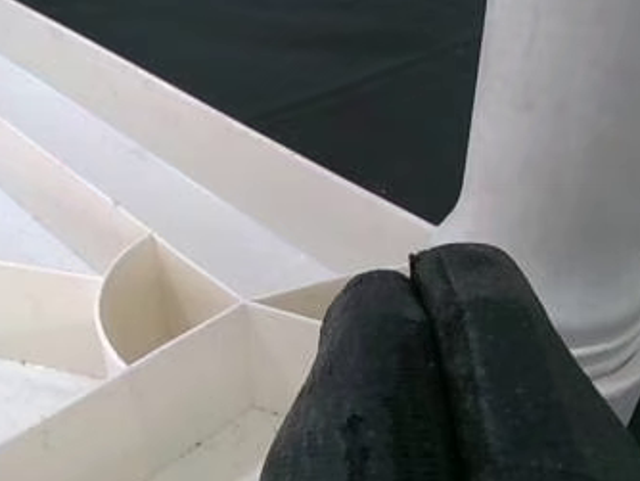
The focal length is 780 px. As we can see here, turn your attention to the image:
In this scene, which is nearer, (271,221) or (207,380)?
(207,380)

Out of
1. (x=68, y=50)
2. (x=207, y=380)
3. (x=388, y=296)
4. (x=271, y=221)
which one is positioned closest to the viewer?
(x=388, y=296)

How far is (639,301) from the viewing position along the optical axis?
146 millimetres

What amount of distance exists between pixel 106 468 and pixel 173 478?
0.014 meters

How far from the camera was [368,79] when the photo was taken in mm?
353

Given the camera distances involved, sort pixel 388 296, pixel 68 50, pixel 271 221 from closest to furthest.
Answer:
1. pixel 388 296
2. pixel 271 221
3. pixel 68 50

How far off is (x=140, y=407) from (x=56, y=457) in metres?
0.017

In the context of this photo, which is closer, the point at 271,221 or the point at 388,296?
the point at 388,296

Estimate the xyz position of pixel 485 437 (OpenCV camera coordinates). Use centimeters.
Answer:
(1.3, 1.6, 6.2)

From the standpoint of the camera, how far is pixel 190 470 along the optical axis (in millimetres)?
156

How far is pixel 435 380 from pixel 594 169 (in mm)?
77

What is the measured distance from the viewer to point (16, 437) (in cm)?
13.4

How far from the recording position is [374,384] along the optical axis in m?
0.067

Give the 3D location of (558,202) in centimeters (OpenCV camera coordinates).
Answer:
(4.2, -0.7, 13.6)

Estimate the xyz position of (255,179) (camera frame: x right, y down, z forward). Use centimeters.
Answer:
(-1.9, -1.8, 23.0)

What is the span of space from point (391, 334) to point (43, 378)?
0.134m

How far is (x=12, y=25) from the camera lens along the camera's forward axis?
1.053 ft

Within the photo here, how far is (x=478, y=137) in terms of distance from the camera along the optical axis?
0.144 metres

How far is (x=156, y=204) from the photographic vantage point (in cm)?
24.7

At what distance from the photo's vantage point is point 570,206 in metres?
0.136

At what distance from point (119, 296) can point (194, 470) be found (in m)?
0.043

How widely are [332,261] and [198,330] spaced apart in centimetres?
6.6
